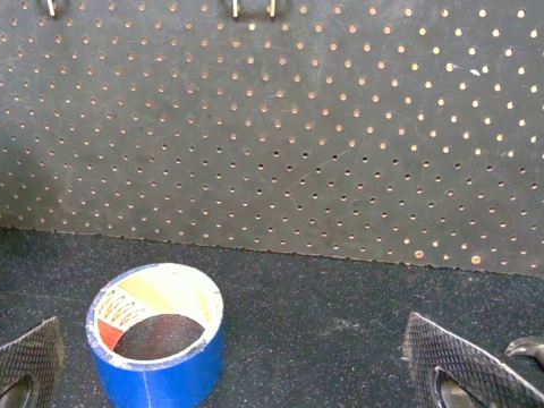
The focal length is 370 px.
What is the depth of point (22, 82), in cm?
33.9
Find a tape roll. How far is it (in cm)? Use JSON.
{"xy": [153, 324], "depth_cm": 29.2}
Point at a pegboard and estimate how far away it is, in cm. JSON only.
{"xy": [353, 129], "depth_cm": 31.4}
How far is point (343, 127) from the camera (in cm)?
31.4
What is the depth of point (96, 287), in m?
0.33
